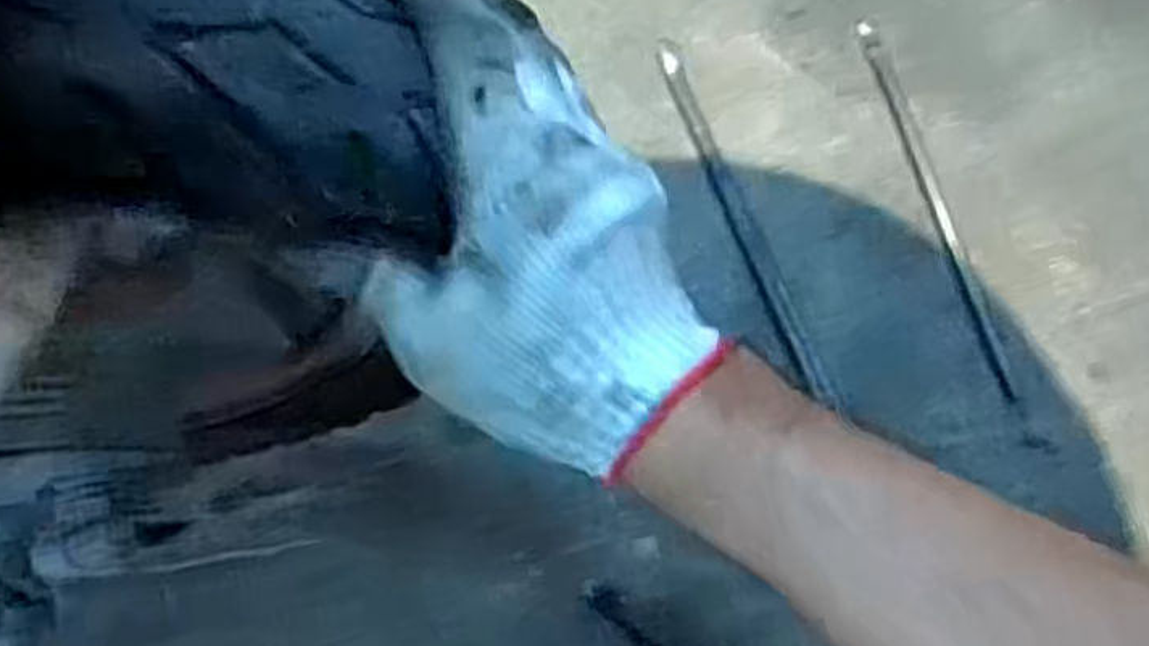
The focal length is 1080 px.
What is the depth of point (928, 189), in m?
0.640
